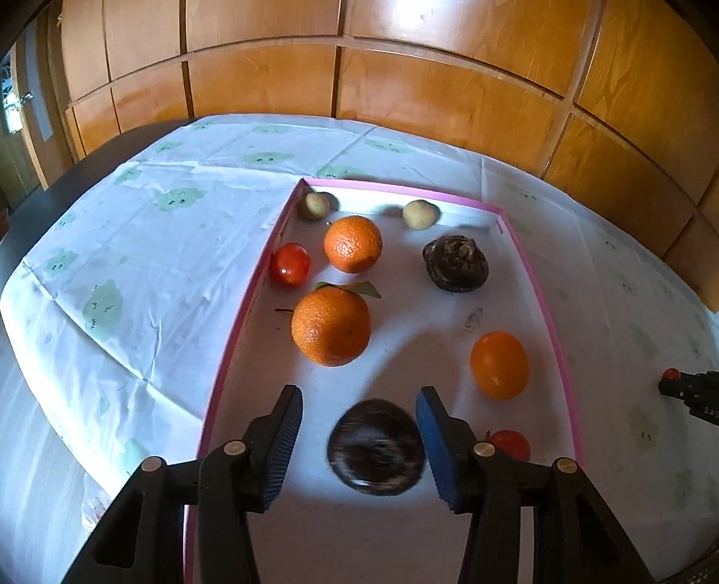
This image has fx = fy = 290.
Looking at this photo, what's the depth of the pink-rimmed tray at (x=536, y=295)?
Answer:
Roughly 7.0 inches.
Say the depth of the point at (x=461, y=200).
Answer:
The camera is 9.5 inches from the point at (x=461, y=200).
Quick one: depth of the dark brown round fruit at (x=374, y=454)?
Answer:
The dark brown round fruit at (x=374, y=454) sits about 4.1 inches away.
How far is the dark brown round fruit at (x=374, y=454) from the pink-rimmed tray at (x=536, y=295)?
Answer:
They're about 6.0 inches apart.
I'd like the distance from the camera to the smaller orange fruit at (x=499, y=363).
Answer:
The smaller orange fruit at (x=499, y=363) sits about 5.4 inches away.
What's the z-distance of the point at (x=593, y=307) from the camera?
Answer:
The camera is 8.9 inches from the point at (x=593, y=307).
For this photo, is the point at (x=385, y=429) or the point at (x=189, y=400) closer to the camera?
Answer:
The point at (x=385, y=429) is closest.
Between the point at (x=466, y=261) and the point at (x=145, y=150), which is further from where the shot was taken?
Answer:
The point at (x=145, y=150) sits farther back.
